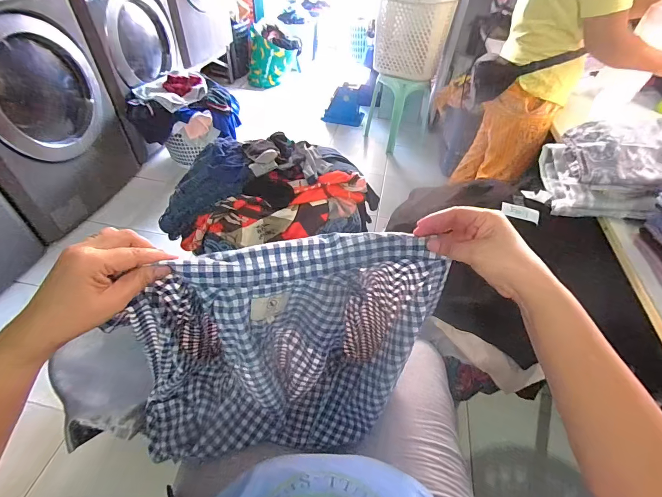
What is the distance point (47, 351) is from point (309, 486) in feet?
0.924

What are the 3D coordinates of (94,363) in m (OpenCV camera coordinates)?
(-0.543, 0.264, 0.771)

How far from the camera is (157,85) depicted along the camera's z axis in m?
1.779

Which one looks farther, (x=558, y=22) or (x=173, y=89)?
(x=173, y=89)

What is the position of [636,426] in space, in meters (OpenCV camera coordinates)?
(0.256, 0.149, 0.280)

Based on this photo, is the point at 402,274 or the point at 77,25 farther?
the point at 77,25

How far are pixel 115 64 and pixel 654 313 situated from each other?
7.345 feet

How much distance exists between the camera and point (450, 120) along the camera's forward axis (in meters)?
1.907

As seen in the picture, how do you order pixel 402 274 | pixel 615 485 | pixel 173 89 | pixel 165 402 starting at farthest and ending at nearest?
pixel 173 89 > pixel 165 402 > pixel 402 274 > pixel 615 485

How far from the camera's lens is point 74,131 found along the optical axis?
1508mm

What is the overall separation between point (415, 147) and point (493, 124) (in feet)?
3.336

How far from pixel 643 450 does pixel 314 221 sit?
88.7 centimetres

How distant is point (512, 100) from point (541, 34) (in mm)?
179

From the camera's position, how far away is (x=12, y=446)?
81.5 cm

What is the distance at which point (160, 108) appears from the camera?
166.9 cm

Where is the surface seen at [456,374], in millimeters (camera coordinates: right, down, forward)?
(273, 275, 733)

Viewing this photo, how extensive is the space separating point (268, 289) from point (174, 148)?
5.535 feet

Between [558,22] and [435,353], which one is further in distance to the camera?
[558,22]

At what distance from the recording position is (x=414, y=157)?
217.2cm

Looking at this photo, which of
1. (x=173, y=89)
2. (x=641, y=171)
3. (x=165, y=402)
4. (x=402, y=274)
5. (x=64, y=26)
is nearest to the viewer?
(x=402, y=274)

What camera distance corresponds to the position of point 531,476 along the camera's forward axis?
0.953 meters

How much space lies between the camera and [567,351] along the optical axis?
32.0cm

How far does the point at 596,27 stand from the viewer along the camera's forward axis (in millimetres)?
873
